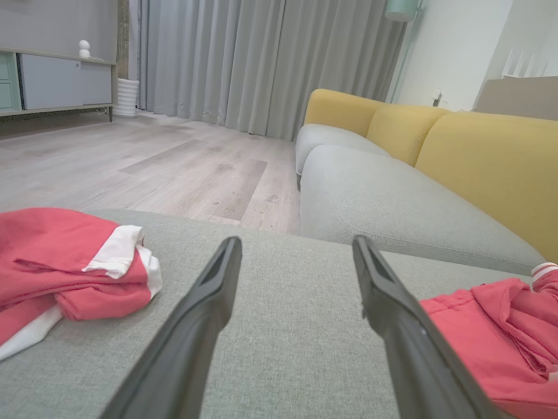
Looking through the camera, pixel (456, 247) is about 602 mm away.
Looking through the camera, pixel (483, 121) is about 1134 mm away.
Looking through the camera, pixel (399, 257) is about 417 mm away.
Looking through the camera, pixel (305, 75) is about 3422 mm away.
